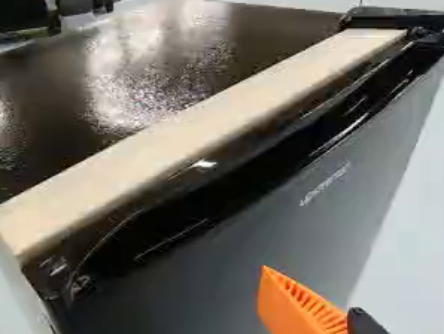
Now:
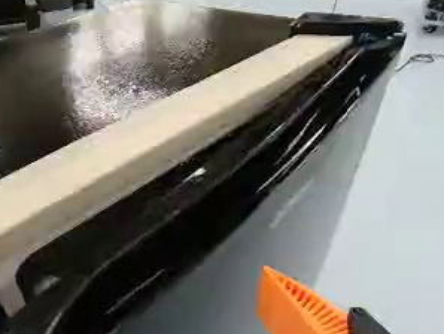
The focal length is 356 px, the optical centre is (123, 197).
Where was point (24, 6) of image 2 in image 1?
[46, 11]
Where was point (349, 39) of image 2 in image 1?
[401, 33]
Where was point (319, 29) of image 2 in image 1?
[369, 22]
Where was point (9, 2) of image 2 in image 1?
[31, 7]
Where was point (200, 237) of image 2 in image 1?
moved
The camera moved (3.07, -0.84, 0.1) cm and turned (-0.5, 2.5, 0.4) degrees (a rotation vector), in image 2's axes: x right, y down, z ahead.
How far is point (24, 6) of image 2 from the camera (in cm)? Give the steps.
Match in image 1: (46, 11)
Lens distortion: small
Corrected for the turn = (46, 11) rotated by (0.5, -2.5, -0.4) degrees = (28, 6)
Shift in x = 28 - 24 = 4 px, too small to triangulate
Depth: about 371.2 cm
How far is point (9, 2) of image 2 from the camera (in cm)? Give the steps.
Match in image 1: (31, 7)
Lens distortion: small
Corrected for the turn = (31, 7) rotated by (0.5, -2.5, -0.4) degrees = (12, 1)
Shift in x = 12 - 9 = 3 px, too small to triangulate
Depth: about 365.3 cm
